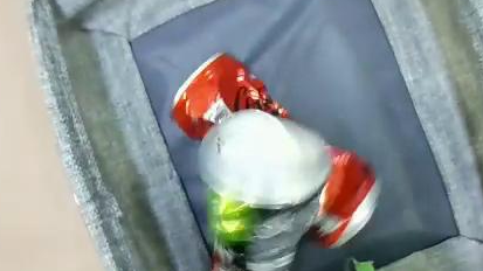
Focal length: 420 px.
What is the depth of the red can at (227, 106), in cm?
23.9
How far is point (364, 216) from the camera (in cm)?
22.8
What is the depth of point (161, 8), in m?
0.265
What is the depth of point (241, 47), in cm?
26.7
